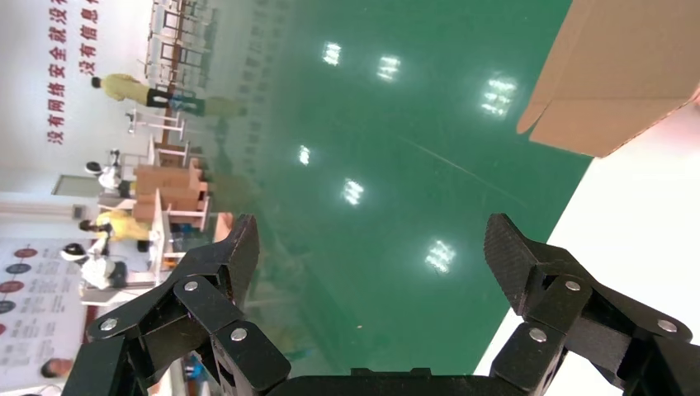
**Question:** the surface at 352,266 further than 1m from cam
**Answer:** No

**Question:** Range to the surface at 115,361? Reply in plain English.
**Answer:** Close to 0.08m.

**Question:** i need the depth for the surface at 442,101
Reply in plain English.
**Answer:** Approximately 0.42m.

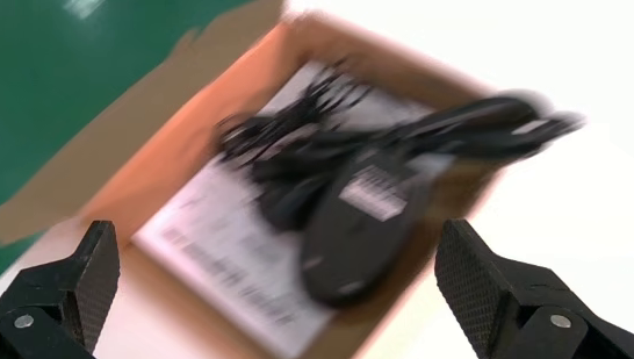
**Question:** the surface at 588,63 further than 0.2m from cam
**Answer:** Yes

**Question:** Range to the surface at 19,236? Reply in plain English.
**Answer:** Close to 0.35m.

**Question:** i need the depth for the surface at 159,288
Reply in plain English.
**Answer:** Approximately 0.32m.

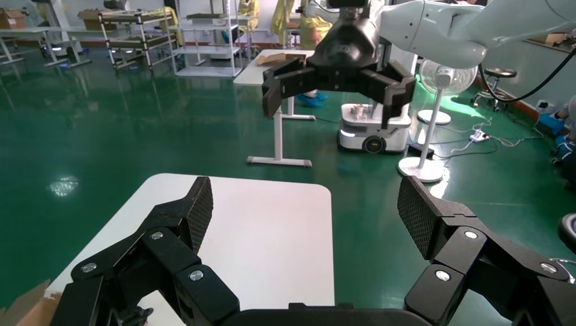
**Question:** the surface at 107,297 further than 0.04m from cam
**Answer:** Yes

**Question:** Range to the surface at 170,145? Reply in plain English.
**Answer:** Close to 2.24m.

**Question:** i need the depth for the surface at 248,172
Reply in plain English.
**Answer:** Approximately 1.93m.

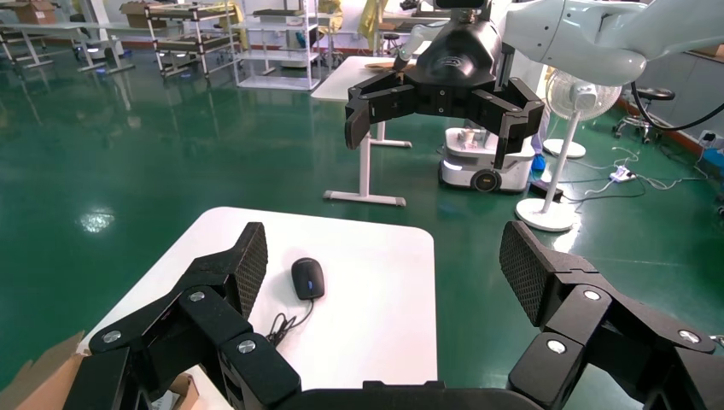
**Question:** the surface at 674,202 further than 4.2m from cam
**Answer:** No

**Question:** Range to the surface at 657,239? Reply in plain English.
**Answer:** Close to 1.69m.

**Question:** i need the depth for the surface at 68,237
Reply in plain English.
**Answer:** Approximately 1.72m.

